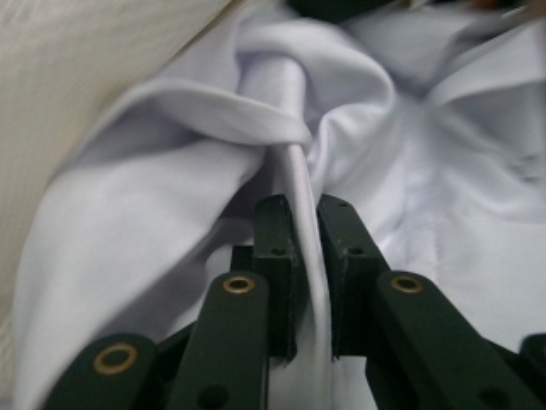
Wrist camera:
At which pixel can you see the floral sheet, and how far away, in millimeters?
not in frame
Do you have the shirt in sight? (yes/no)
yes
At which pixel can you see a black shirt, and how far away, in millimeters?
black shirt not visible
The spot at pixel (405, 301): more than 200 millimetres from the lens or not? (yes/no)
no
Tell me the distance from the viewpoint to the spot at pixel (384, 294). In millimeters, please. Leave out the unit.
69
